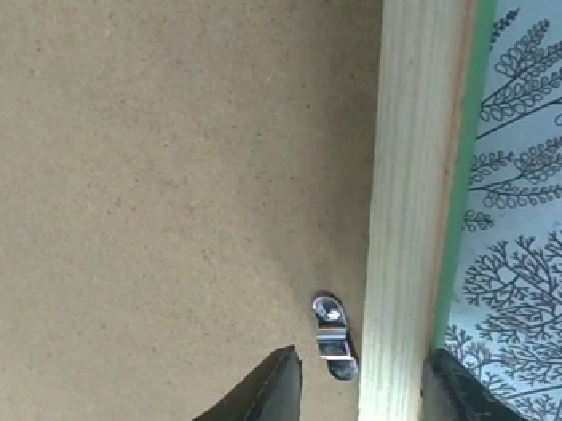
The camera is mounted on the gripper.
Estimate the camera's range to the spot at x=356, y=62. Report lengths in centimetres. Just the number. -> 13.1
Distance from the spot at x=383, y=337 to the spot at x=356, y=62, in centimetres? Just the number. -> 6.2
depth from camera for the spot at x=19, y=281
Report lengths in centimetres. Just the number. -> 20.8
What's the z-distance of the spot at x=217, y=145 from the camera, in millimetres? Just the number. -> 154
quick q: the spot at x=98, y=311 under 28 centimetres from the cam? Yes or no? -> yes
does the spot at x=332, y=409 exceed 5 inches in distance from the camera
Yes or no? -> yes
